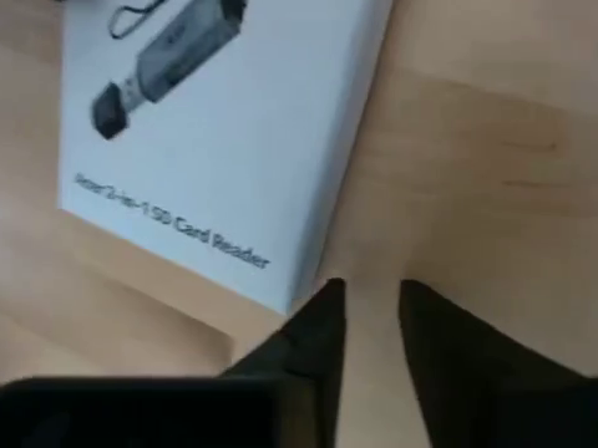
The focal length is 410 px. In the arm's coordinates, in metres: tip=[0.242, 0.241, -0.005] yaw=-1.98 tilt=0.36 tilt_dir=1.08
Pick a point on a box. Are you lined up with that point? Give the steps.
Box: pixel (219, 149)
Going straight down, the gripper lands at: (375, 287)
Gap right in the image ≈ -0.038 m
Gap up in the image ≈ 0.038 m
Image right, in the arm's axes = (cos(yaw), sin(yaw)) = (cos(-1.98), sin(-1.98)) = (-0.398, -0.917)
Image up, in the arm's axes = (-sin(yaw), cos(yaw)) = (0.917, -0.398)
Move = gap right * image right + gap up * image up = -0.038 * (-0.398, -0.917) + 0.038 * (0.917, -0.398) = (0.050, 0.020) m
New position = tip + move = (0.242, 0.241) + (0.050, 0.020) = (0.292, 0.261) m
Distance to move = sqrt(0.050^2 + 0.020^2) = 0.054 m
Lined up (within 0.02 m)? 0.054 >= 0.02, so no
